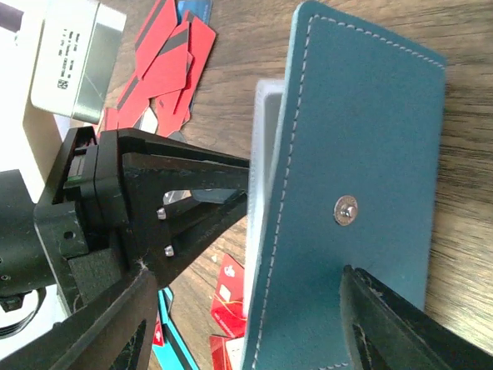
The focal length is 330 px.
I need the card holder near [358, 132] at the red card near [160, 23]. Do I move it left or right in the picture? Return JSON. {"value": "left"}
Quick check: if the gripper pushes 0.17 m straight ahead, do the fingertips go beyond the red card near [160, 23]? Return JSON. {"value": false}
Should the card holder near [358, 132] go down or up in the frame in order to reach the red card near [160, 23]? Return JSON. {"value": "up"}
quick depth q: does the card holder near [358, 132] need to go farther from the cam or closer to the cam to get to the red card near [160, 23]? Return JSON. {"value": "farther"}
